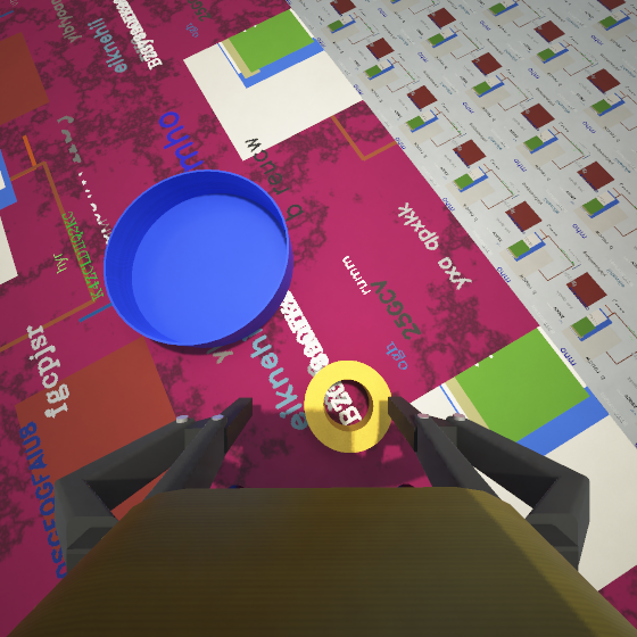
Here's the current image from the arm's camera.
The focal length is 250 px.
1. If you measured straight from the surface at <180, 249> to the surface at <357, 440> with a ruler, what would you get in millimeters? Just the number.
200
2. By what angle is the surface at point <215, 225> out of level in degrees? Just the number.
0
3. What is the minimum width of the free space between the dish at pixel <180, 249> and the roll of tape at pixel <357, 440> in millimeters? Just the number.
55
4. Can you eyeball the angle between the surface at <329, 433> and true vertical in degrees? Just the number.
89
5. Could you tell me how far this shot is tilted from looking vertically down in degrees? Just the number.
12
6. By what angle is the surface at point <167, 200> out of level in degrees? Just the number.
88
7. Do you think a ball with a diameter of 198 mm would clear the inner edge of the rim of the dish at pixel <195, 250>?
No
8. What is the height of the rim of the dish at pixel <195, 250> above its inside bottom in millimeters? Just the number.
24
